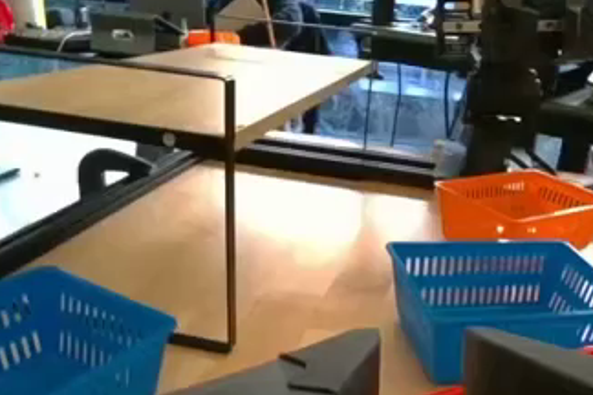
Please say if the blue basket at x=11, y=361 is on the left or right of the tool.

Hmm, left.

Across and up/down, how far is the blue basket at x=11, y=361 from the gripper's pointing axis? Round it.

The gripper should go 22 cm to the left and 12 cm down.

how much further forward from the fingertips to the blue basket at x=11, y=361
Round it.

Roughly 21 cm.

